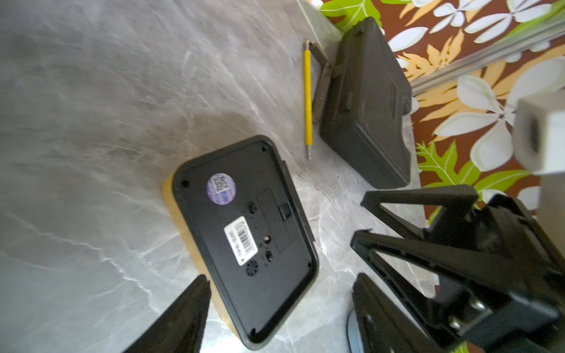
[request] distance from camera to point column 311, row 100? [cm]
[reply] The depth is 28.9 cm.
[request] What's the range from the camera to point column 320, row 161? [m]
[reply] Somewhere near 0.299 m.
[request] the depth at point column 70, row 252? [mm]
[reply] About 124 mm.
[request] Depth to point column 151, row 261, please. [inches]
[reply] Close to 5.9 in.
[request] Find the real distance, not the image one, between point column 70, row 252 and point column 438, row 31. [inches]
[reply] Roughly 27.6 in in a straight line.
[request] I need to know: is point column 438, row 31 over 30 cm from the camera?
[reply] yes
